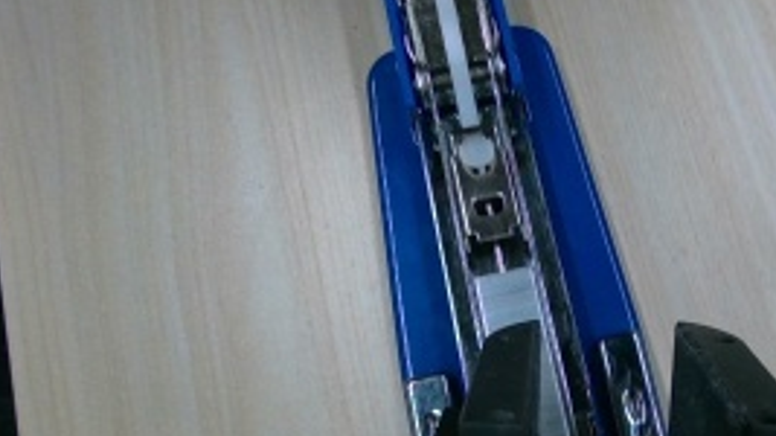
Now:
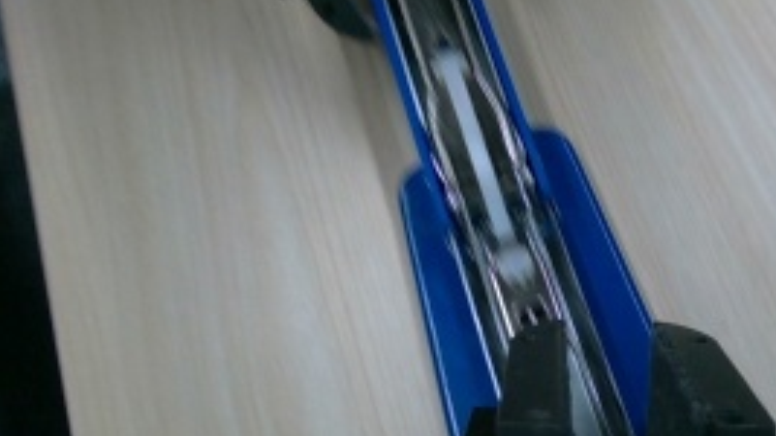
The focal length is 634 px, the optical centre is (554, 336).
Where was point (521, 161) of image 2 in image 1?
[495, 48]
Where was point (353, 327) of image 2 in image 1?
[308, 211]
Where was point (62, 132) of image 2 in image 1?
out of view
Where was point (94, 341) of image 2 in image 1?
[30, 197]
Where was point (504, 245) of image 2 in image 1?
[468, 132]
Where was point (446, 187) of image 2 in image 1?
[415, 68]
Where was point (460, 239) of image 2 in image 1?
[425, 125]
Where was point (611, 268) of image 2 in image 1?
[577, 178]
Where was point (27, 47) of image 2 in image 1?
out of view
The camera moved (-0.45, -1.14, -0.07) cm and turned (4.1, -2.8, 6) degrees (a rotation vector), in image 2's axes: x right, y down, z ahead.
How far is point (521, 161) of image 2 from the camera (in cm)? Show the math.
In image 1: (495, 48)
Lens distortion: small
Without the rotation = (495, 48) rotated by (-4.1, 2.8, -6) degrees = (501, 108)
Parallax in y = 108 - 161 = -53 px
Pixels from centre = 108 - 336 = -228 px
Depth = (focal length · move down - pixels from centre · move ahead) / parallax = (634 · (-1.14) - (-228) · (-0.07)) / (-53) = (-722.76 - 15.96) / (-53) = -738.72 / (-53) = 13.9 cm
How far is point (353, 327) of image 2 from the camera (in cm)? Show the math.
In image 1: (308, 211)
Lens distortion: small
Without the rotation = (308, 211) rotated by (-4.1, 2.8, -6) degrees = (336, 283)
Parallax in y = 283 - 327 = -44 px
Pixels from centre = 283 - 336 = -53 px
Depth = (focal length · move down - pixels from centre · move ahead) / parallax = (634 · (-1.14) - (-53) · (-0.07)) / (-44) = (-722.76 - 3.71) / (-44) = -726.47 / (-44) = 16.5 cm
